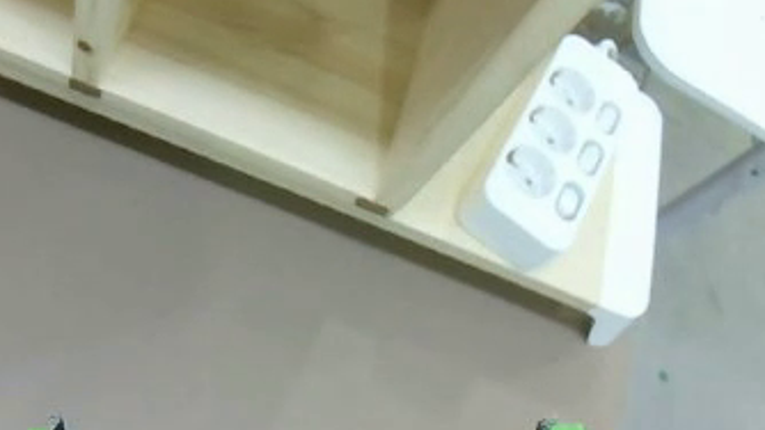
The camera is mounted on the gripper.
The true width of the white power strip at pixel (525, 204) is 0.068 m.
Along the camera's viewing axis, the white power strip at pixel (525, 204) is 0.501 m out.
